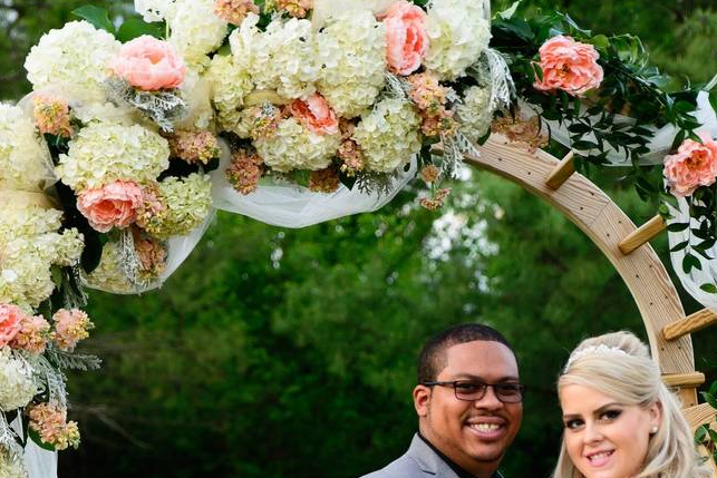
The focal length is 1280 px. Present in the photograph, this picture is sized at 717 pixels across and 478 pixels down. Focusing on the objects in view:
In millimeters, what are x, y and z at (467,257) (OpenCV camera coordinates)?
(930, 162, 10931)

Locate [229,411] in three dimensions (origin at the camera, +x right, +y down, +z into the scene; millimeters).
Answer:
(-1445, 1931, 14310)

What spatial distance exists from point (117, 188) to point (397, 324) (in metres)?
7.46

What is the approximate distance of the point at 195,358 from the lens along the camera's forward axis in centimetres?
1163

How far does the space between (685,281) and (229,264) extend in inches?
316

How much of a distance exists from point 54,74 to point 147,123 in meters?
0.30

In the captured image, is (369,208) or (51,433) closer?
(51,433)

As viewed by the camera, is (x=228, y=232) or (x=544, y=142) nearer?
(x=544, y=142)

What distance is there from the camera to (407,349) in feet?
35.8

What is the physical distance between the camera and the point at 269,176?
13.3ft

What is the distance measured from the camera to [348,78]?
12.5 ft

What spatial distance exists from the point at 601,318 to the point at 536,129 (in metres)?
5.16

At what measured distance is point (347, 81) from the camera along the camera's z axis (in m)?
3.80

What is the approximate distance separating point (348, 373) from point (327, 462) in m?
2.78

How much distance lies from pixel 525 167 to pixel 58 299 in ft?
6.43

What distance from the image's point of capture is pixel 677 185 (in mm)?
4487

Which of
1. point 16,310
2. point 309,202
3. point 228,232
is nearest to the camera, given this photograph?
point 16,310

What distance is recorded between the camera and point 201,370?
11.6 metres

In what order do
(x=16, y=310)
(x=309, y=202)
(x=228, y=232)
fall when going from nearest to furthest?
1. (x=16, y=310)
2. (x=309, y=202)
3. (x=228, y=232)

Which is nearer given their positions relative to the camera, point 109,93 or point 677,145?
point 109,93

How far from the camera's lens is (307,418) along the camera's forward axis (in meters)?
14.9

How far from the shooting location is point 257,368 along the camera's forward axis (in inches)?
615

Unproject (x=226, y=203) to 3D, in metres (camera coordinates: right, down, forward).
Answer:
(-0.42, -0.11, 4.07)
